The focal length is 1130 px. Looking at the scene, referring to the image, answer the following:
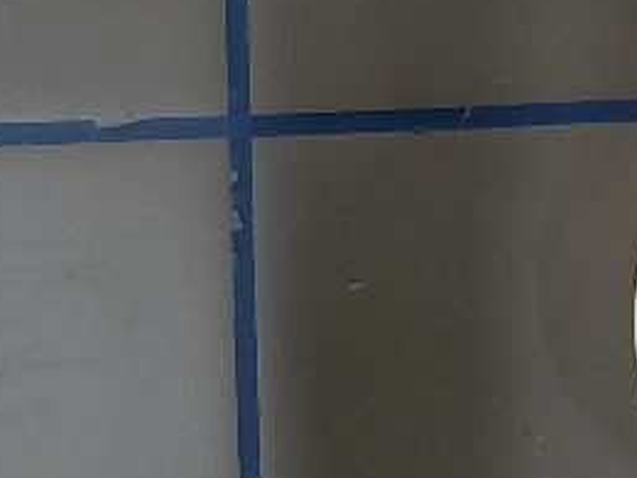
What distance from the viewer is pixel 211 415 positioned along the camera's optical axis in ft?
1.716

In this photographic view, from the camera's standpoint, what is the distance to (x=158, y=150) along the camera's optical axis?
50.1cm

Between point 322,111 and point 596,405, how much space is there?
0.608 feet

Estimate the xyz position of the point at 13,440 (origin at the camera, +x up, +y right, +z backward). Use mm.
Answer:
(-92, -140, -517)

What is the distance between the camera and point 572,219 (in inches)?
20.53

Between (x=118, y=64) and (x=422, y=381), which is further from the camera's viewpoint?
(x=422, y=381)

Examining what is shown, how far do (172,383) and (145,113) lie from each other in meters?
0.124

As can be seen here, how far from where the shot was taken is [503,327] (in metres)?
0.527

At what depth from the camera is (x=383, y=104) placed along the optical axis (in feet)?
1.660

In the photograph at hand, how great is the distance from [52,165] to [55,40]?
0.056m

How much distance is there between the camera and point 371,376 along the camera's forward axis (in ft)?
1.726

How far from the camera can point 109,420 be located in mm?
519

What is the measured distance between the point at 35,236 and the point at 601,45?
10.48 inches

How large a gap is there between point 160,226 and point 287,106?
0.079m

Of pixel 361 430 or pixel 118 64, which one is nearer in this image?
pixel 118 64

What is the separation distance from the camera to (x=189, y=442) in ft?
1.720

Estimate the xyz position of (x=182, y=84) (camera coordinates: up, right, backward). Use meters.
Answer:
(0.069, -0.060, -0.497)

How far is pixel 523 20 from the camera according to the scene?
50.5cm

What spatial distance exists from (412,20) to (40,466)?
0.264m

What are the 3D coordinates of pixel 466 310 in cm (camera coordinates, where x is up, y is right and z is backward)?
(-3.2, 6.7, -52.5)
